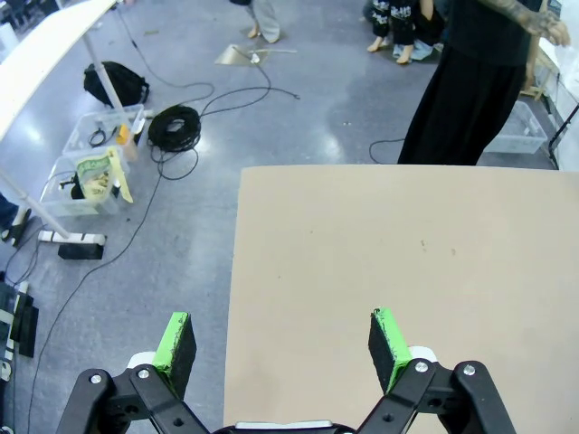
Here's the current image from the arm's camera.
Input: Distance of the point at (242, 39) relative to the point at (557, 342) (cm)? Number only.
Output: 296.3
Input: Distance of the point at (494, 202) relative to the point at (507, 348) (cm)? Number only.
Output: 28.8
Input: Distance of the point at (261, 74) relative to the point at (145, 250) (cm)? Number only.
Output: 150.6
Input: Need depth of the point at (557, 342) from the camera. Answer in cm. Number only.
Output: 41.2
